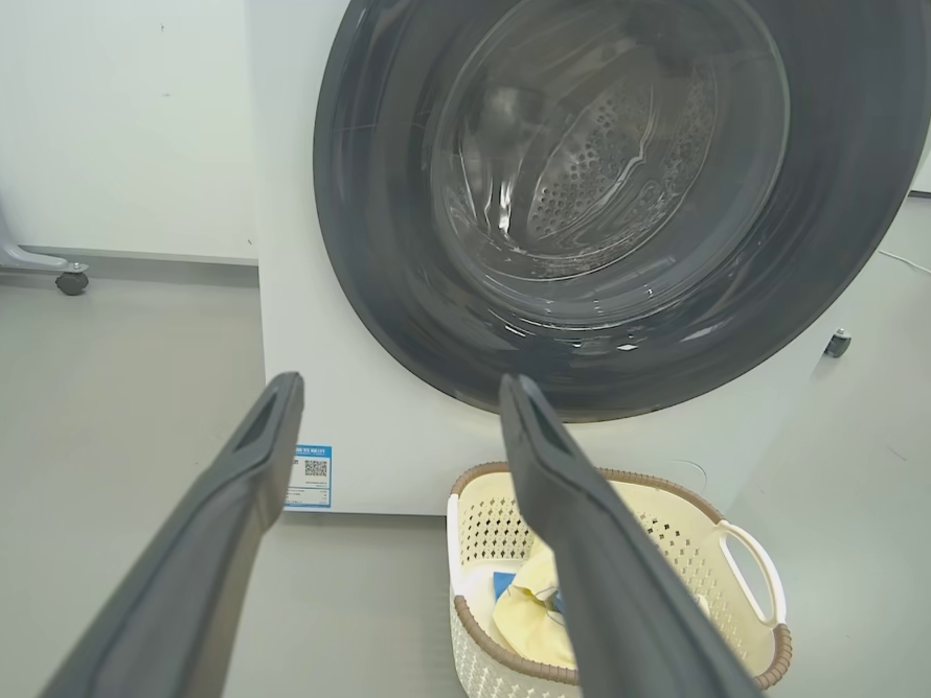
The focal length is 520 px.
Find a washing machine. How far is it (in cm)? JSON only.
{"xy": [592, 135], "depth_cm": 45.3}
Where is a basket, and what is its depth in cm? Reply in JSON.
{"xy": [490, 535], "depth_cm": 59.8}
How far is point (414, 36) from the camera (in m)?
0.360
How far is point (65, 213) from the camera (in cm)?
111.7
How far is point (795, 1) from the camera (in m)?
0.353
